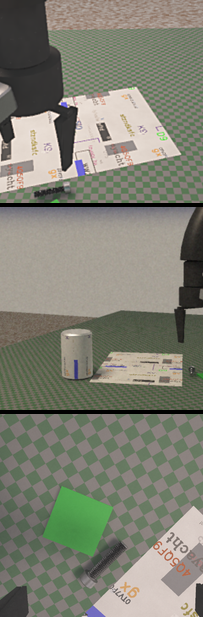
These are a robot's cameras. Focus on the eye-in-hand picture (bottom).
The TCP must translate sideways to align with the bolt, by 7 mm left.
My fingers reach the tile once I move 29 mm left, 25 mm up and 84 mm forward.
Relative to the camera, the bolt sits at a depth of 181 mm.
